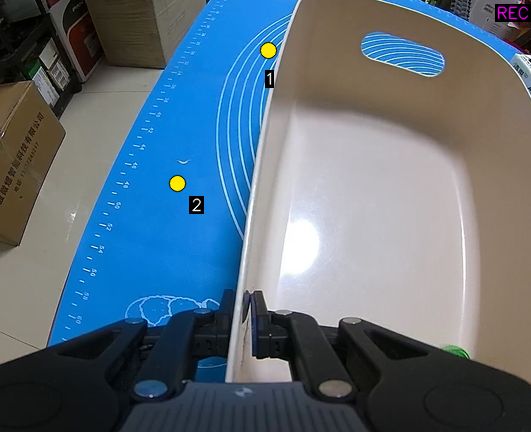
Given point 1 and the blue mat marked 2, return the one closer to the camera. The blue mat marked 2
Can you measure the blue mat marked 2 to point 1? 19.9 centimeters
